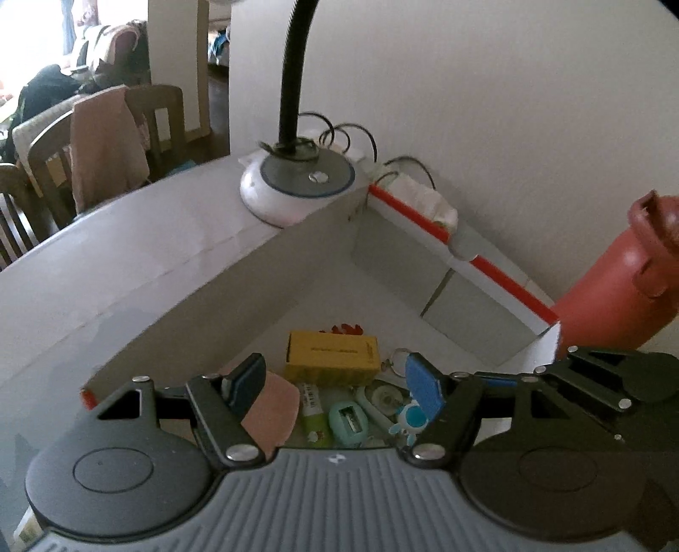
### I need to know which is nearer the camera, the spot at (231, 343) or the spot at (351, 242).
The spot at (231, 343)

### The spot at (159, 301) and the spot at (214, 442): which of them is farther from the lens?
The spot at (159, 301)

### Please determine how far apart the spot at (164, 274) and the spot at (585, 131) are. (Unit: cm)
52.1 cm

